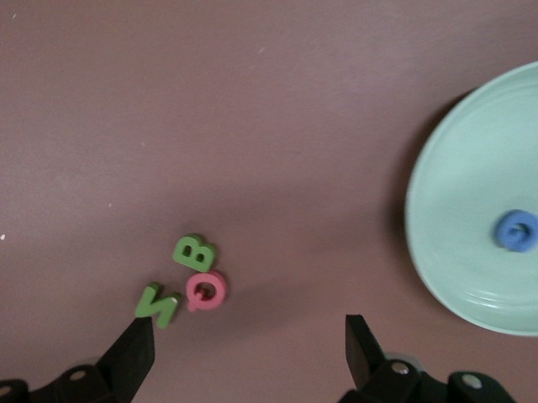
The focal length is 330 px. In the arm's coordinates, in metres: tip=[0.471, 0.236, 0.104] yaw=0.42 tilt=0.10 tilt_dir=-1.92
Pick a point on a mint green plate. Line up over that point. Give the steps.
Mint green plate: pixel (475, 172)
Where the gripper would land: (265, 251)
Error right in the picture ≈ 0.161 m
Error up in the picture ≈ 0.065 m
Picture right, in the arm's axes = (cos(yaw), sin(yaw)) = (cos(0.42), sin(0.42)) = (0.913, 0.408)
Picture up, in the arm's axes = (-sin(yaw), cos(yaw)) = (-0.408, 0.913)
Move = error right * picture right + error up * picture up = 0.161 * (0.913, 0.408) + 0.065 * (-0.408, 0.913) = (0.120, 0.125) m
Goal = tip + move = (0.471, 0.236) + (0.120, 0.125) = (0.591, 0.361) m
Length of the move = sqrt(0.120^2 + 0.125^2) = 0.173 m
Lined up before the move (within 0.02 m)? 0.173 >= 0.02, so no
